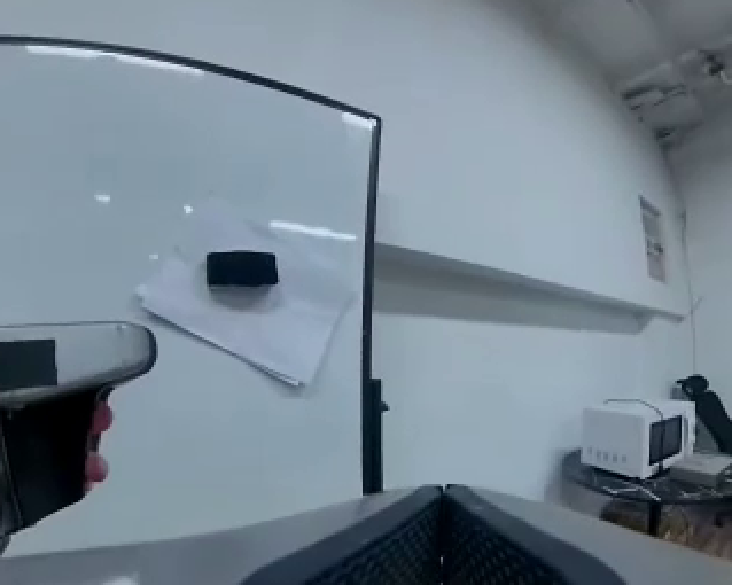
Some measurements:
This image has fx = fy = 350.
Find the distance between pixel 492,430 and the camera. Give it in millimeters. 1169 millimeters
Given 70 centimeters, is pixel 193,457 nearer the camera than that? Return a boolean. true
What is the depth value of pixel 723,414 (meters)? 1.544 meters
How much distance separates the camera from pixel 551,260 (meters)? 1.239 meters
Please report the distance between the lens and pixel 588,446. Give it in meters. 1.109 meters
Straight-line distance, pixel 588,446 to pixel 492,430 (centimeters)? 42.8 centimeters
